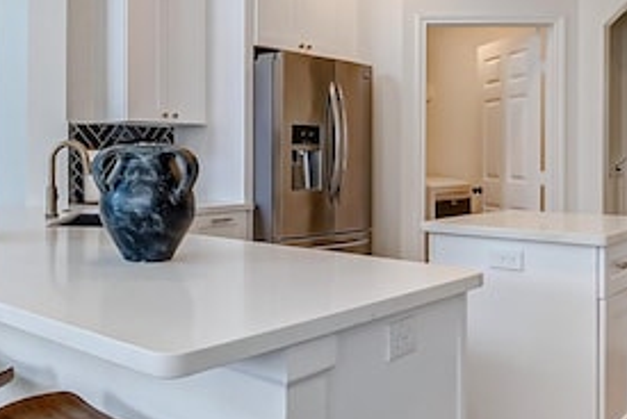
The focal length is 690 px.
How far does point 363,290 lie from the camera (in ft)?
4.74

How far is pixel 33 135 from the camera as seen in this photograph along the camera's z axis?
11.1ft

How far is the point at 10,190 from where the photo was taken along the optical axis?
366 centimetres

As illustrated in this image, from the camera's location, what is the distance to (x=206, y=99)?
4.01m

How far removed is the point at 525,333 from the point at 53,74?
249cm

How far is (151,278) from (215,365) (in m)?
0.52

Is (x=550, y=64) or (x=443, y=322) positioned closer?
(x=443, y=322)

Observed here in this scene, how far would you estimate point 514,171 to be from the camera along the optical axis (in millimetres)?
5322

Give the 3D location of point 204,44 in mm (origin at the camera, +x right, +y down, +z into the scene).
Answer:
(-646, -973, 3969)

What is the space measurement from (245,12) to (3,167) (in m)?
1.65

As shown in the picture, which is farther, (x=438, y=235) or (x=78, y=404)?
(x=438, y=235)

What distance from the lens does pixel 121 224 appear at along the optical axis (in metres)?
1.62

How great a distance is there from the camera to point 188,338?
1022mm

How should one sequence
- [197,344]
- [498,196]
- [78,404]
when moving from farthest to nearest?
[498,196]
[78,404]
[197,344]

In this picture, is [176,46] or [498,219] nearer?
[498,219]

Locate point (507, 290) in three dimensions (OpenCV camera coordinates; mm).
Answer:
(692, 290, 2833)

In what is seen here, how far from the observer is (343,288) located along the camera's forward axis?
1.46m

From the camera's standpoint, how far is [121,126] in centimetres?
391

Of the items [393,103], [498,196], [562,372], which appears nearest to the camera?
[562,372]

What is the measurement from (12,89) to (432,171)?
3.73m

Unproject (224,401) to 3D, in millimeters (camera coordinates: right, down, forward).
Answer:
(-172, 355, 1314)

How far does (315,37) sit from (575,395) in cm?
253

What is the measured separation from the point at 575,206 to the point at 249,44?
242 cm
